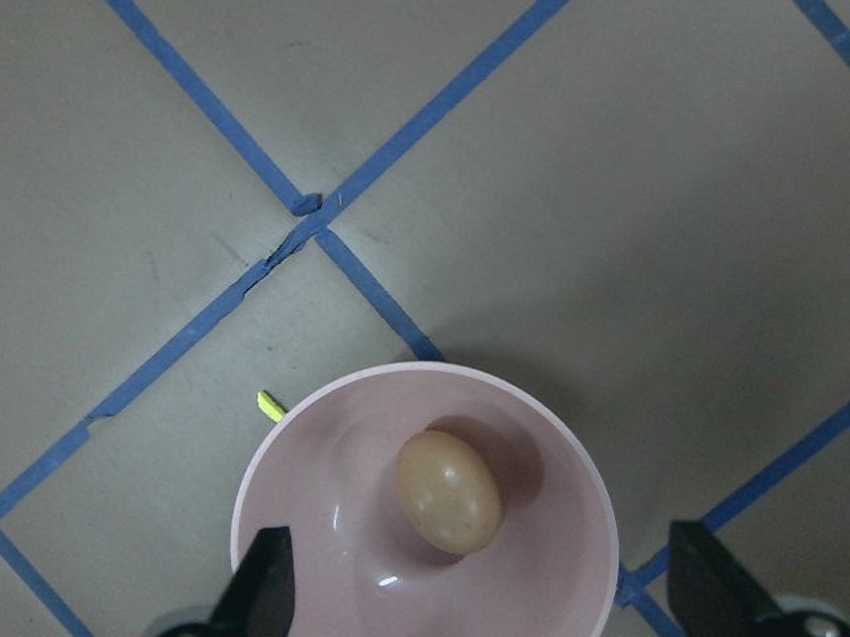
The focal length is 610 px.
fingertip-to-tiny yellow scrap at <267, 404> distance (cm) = 15.7
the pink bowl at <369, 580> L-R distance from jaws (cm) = 4.0 left
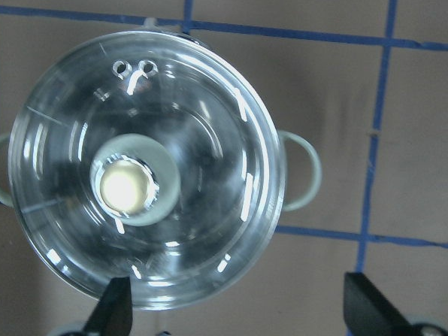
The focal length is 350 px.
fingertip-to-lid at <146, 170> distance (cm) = 11.7
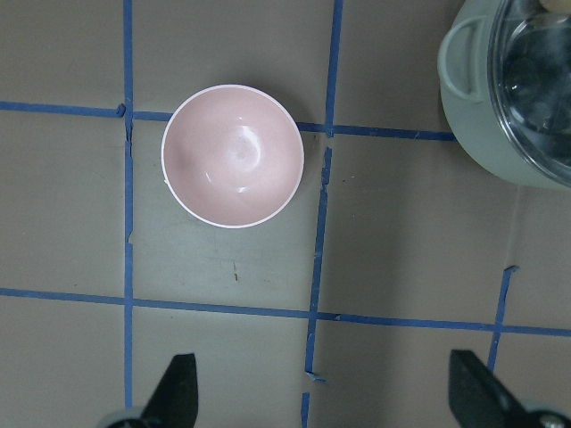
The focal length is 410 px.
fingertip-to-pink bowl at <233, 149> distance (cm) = 36.4
